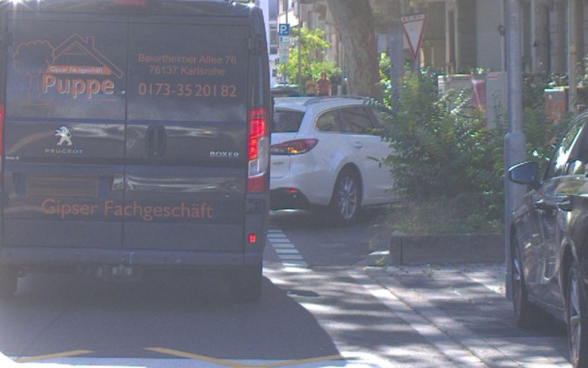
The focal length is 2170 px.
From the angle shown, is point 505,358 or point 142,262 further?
point 142,262

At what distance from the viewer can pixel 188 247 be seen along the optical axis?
14.7 metres

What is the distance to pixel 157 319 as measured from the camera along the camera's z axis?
47.4 feet

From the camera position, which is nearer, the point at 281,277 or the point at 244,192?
the point at 244,192

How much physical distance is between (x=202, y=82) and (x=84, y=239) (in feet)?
4.31

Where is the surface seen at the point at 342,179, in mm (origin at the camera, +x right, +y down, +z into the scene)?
(530, -49, 24134)

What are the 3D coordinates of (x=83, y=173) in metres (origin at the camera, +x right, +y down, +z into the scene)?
(-1.42, -0.07, 14.58)

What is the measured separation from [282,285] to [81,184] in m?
3.46

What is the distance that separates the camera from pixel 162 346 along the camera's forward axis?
1305 centimetres

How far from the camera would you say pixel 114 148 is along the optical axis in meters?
14.6

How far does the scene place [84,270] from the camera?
1463 centimetres

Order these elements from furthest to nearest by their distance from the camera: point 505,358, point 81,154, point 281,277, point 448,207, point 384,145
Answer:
point 384,145 > point 448,207 > point 281,277 > point 81,154 > point 505,358

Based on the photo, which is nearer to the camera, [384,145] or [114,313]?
[114,313]

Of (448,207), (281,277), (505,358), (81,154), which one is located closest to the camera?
(505,358)

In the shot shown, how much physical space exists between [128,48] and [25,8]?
76cm

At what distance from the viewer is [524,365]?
12.2 meters

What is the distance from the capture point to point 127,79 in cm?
1458

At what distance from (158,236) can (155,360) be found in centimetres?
242

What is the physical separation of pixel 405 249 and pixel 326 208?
4168 mm

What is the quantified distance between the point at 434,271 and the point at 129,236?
4.77 metres

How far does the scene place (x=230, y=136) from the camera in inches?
577

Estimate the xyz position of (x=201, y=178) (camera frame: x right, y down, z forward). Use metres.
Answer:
(-0.62, -0.04, 14.63)

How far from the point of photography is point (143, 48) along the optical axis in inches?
575
